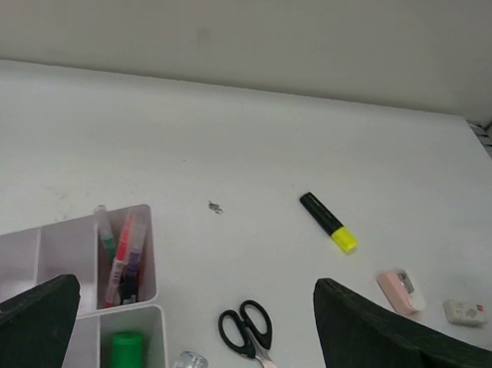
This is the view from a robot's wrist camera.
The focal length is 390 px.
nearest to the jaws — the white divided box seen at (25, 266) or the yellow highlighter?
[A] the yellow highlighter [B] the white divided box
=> B
